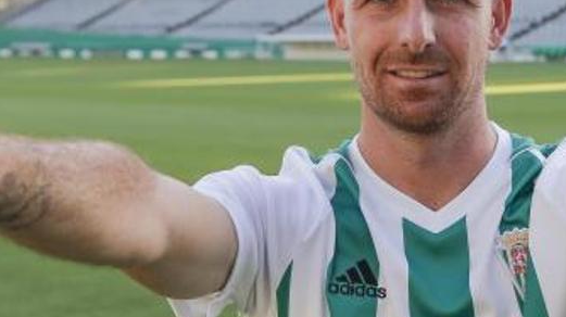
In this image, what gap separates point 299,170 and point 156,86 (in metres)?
26.9

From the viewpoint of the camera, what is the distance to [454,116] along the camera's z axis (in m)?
2.75

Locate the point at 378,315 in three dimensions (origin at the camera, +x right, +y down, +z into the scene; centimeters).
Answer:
(21, 34, 272)

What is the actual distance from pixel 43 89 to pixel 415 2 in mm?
26664

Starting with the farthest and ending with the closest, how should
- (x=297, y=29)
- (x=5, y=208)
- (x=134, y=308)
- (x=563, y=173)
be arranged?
(x=297, y=29) → (x=134, y=308) → (x=563, y=173) → (x=5, y=208)

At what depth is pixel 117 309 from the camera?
758 cm

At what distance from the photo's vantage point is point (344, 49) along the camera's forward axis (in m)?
2.85

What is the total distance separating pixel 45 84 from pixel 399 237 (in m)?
29.0

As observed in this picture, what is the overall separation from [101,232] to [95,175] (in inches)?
4.7

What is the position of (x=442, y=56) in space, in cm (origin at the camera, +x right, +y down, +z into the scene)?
(35, -22, 270)

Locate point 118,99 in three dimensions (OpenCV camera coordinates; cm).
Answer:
(-320, -118, 2510)

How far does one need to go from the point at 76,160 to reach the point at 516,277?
955mm

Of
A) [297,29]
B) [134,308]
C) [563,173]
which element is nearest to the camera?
[563,173]

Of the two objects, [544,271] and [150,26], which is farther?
[150,26]

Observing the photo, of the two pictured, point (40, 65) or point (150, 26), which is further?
point (150, 26)

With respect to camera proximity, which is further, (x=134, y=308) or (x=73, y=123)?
(x=73, y=123)

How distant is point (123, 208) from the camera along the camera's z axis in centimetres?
260

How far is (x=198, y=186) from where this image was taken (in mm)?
2897

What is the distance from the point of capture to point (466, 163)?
111 inches

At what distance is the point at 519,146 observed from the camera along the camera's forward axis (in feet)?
9.61

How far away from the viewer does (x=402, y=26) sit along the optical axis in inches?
106

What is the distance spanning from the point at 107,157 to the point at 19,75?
34.2m

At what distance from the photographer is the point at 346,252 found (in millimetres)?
2785
